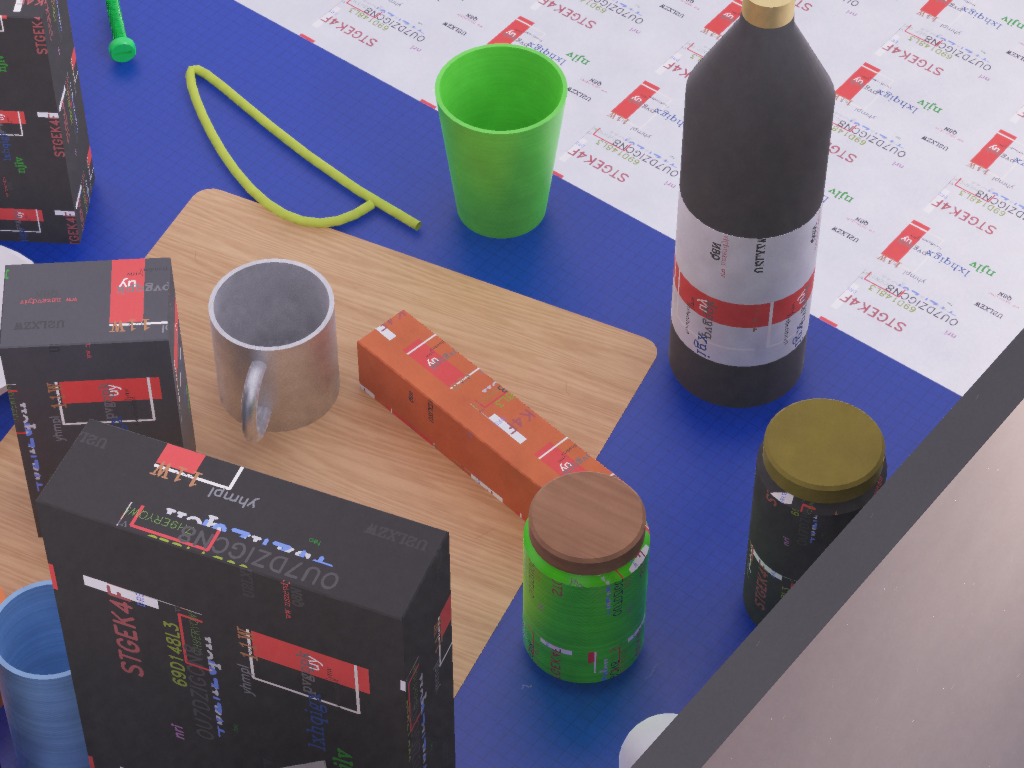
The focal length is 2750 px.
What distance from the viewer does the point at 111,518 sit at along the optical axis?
1.34 m

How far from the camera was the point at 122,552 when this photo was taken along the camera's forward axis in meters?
1.35

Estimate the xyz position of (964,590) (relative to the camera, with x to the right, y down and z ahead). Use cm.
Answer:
(19.2, 8.8, 116.8)

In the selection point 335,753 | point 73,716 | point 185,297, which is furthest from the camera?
point 185,297

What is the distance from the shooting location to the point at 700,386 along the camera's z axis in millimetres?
1754

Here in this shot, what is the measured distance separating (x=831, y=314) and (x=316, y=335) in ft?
4.45

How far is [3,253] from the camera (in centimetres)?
179.7

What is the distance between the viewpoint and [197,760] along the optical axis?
147.6 cm

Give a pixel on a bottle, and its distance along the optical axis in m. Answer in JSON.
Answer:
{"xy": [749, 209], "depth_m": 1.623}

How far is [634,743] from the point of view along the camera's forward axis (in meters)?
1.53

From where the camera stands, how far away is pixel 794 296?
169.4 cm

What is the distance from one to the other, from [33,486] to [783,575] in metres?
0.45

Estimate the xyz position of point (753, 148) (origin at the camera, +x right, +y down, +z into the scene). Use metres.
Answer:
(0.139, -0.136, 1.586)

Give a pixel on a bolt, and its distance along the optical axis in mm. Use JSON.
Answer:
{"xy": [120, 40], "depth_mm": 1961}

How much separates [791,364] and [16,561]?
0.50 meters

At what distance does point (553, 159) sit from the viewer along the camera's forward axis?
1825 millimetres

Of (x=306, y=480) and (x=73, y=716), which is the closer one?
(x=73, y=716)

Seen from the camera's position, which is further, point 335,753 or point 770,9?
point 770,9

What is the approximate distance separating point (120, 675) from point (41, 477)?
0.24 m
